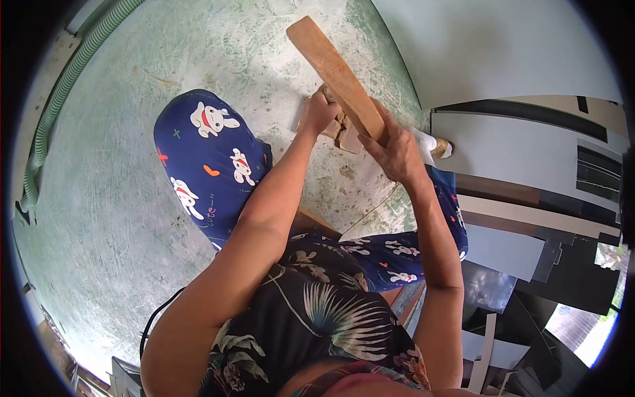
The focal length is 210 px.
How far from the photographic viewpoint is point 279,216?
0.308 meters

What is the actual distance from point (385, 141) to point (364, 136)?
3.2 cm

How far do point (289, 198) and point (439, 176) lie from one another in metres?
0.449

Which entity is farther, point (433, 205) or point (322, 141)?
point (322, 141)

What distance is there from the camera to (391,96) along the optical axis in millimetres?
641

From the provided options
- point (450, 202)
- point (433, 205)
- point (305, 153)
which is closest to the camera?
point (433, 205)

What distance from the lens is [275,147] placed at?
1.914 ft

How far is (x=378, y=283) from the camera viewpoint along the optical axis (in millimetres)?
461

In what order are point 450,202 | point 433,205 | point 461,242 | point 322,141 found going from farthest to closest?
point 322,141
point 450,202
point 461,242
point 433,205

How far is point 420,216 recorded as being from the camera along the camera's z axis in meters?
0.304

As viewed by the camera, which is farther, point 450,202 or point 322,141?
point 322,141

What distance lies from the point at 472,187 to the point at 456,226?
36.2 centimetres

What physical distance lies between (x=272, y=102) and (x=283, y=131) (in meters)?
0.098

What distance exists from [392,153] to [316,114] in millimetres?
176

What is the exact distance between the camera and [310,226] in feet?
1.771

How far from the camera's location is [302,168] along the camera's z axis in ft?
1.156

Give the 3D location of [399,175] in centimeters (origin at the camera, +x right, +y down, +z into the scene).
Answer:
(11.6, -3.7, 29.7)

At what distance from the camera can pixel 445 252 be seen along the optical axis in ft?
0.924

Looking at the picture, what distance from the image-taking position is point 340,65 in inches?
9.36

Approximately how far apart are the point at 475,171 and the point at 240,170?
0.821m

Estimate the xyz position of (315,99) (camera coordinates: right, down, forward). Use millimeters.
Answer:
(-18, -206, 388)

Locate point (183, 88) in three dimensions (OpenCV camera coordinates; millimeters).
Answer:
(-420, -332, 438)

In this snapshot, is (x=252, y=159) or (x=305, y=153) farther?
(x=305, y=153)
